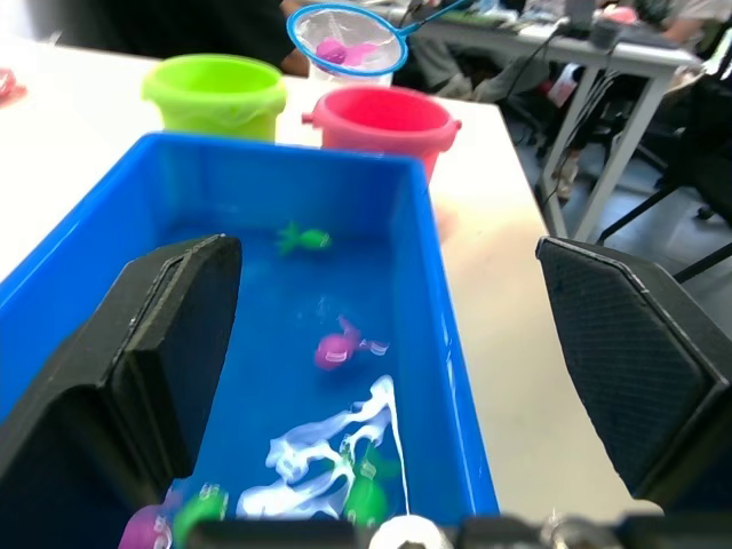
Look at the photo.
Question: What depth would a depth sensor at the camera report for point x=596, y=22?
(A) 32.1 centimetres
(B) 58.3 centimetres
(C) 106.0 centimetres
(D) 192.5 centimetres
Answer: (C) 106.0 centimetres

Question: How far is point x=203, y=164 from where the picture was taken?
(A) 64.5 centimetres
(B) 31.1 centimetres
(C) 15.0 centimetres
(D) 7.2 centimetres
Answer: (B) 31.1 centimetres

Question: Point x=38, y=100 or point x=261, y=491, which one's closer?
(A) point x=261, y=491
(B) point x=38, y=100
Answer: (A) point x=261, y=491

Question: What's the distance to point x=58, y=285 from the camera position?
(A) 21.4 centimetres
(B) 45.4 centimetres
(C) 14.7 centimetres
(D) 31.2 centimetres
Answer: (A) 21.4 centimetres

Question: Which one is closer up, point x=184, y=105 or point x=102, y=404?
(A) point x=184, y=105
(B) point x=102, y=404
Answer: (B) point x=102, y=404

